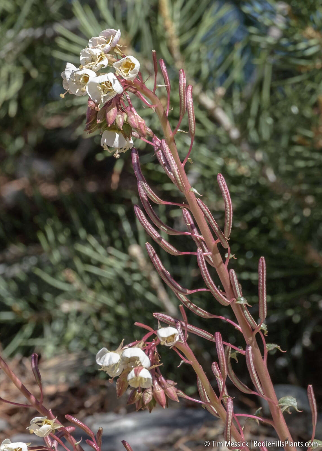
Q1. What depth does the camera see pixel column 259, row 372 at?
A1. 18.6 centimeters

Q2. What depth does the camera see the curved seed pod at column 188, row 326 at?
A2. 18.5 centimeters

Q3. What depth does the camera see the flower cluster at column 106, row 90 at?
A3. 17.1 centimeters

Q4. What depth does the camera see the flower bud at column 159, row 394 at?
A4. 17.6 centimeters

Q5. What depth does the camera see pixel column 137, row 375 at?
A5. 16.9 centimeters

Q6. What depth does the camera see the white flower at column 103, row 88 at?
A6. 17.1 centimeters

